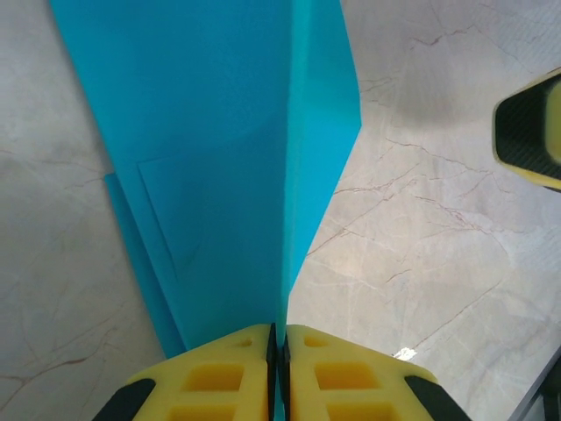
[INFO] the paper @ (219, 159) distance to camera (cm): 9.9
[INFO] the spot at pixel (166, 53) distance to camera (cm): 9.0
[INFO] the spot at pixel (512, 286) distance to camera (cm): 22.8
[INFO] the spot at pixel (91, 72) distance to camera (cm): 8.1
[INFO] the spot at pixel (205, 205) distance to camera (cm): 9.7
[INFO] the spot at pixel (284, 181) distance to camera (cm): 11.4
